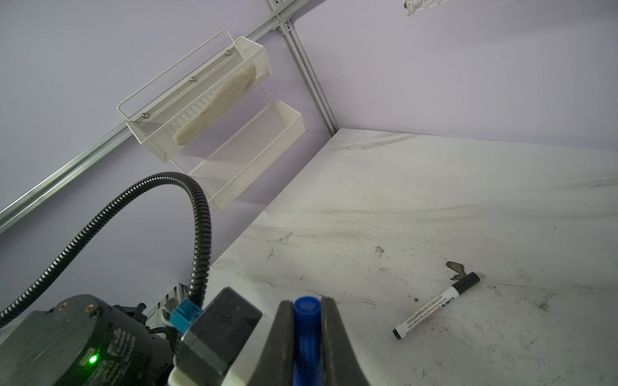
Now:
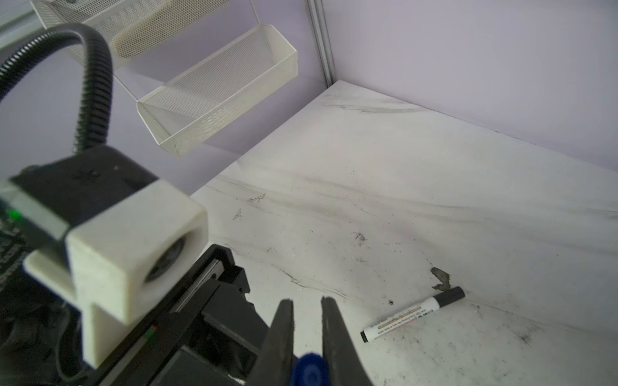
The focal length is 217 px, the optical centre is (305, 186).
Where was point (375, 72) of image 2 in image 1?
[368, 115]
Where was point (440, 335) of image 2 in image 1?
[465, 320]
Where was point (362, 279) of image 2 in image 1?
[387, 285]
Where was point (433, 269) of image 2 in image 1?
[448, 263]
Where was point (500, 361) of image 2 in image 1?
[525, 331]
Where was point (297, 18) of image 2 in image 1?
[298, 91]
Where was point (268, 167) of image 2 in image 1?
[291, 209]
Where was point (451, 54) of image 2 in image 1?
[421, 89]
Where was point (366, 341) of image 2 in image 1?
[399, 337]
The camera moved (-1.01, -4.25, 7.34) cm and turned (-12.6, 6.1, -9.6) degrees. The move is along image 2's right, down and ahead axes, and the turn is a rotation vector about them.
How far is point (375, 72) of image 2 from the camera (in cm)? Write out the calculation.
Match in image 1: (368, 115)
Lens distortion: small, but non-square pixels can throw off triangulation
Depth by eye ≈ 55.4 cm
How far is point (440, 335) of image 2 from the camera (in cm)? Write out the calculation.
Match in image 1: (465, 320)
Lens distortion: small, but non-square pixels can throw off triangulation
Depth by eye ≈ 26.1 cm
